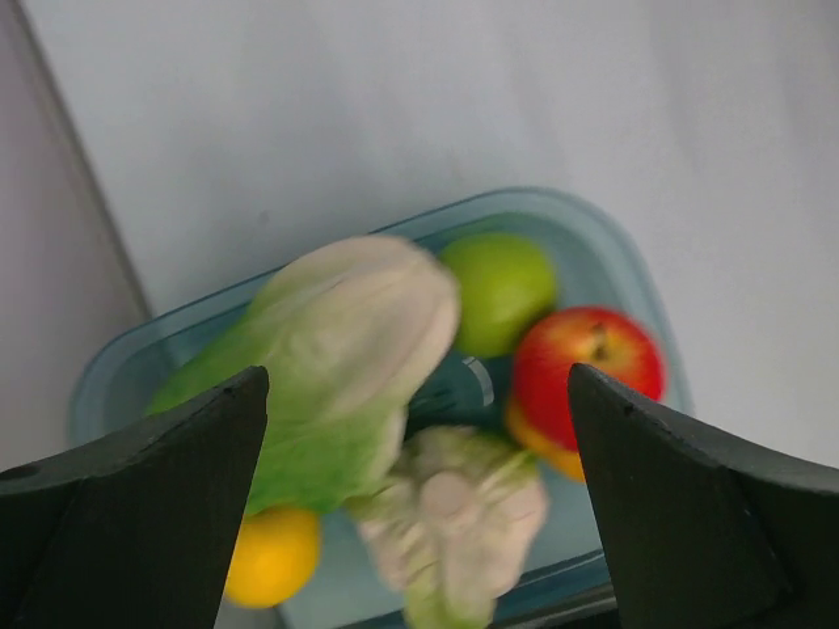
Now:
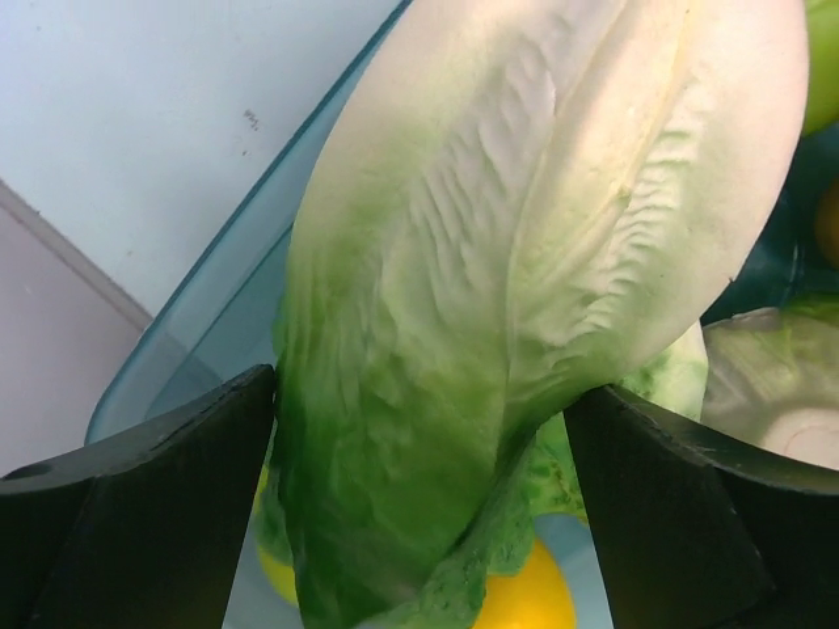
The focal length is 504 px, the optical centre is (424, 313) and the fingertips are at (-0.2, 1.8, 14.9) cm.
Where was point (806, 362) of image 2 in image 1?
[470, 455]
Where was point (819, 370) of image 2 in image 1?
[472, 460]
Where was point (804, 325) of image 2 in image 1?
[480, 441]
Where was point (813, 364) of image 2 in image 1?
[471, 457]
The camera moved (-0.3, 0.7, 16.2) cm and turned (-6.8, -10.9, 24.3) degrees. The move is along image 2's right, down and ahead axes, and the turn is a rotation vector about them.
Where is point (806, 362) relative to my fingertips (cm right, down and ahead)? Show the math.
Same point in image 1: (470, 455)
Lens distortion: small
Without the rotation = (470, 455) rotated by (6.8, 10.9, -24.3) degrees = (609, 346)
Parallax in x = 609 - 806 = -197 px
Pixels from centre = 609 - 424 = 185 px
Depth = (focal length * move right - pixels from centre * move ahead) / parallax = (504 * (-0.3) - 185 * 16.2) / (-197) = (-151.2 - 2997) / (-197) = -3148.2 / (-197) = 16.0 cm
Right of the camera ~ 12.4 cm
Down from the camera ~ 1.6 cm
Offset = (right, down, depth) - fingertips = (12.4, 1.6, 16.0) - (-0.2, 1.8, 14.9) = (12.6, -0.2, 1.1) cm
Is that point where the fingertips would close? no
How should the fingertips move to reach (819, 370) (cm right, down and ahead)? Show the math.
Same point in image 1: (472, 460)
Lens distortion: small
Without the rotation = (472, 460) rotated by (6.8, 10.9, -24.3) degrees = (613, 350)
Parallax in x = 613 - 819 = -206 px
Pixels from centre = 613 - 424 = 189 px
Depth = (focal length * move right - pixels from centre * move ahead) / parallax = (504 * (-0.3) - 189 * 16.2) / (-206) = (-151.2 - 3061.8) / (-206) = -3213 / (-206) = 15.6 cm
Right of the camera ~ 12.5 cm
Down from the camera ~ 1.8 cm
Offset = (right, down, depth) - fingertips = (12.5, 1.8, 15.6) - (-0.2, 1.8, 14.9) = (12.7, 0.0, 0.7) cm
Is that point where the fingertips would close? no
